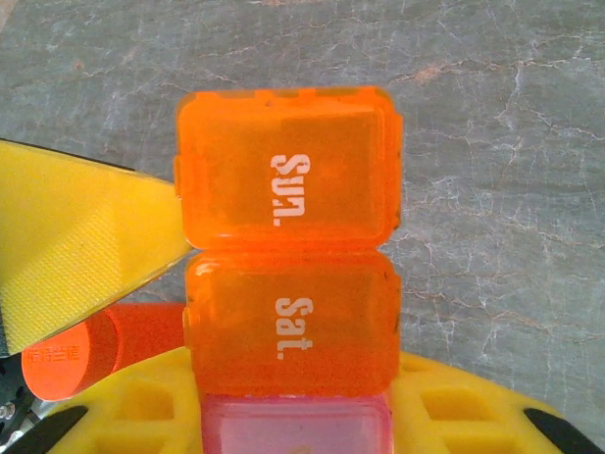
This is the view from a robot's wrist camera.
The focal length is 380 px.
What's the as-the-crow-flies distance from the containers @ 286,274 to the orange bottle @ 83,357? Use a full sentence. The actual distance between the containers @ 286,274 and the orange bottle @ 83,357 is close to 0.187 m.
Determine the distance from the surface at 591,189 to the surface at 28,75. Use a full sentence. From the surface at 591,189 to the surface at 28,75 it is 0.575 m.
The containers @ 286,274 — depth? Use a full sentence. As far as I can tell, the containers @ 286,274 are 0.069 m from the camera.
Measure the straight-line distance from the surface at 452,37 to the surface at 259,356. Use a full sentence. The direct distance between the surface at 452,37 and the surface at 259,356 works out to 0.292 m.
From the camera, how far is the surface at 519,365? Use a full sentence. In camera coordinates, the surface at 519,365 has a depth of 0.226 m.
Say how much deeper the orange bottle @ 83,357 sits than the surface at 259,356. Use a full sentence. The range offset of the orange bottle @ 83,357 beyond the surface at 259,356 is 0.132 m.
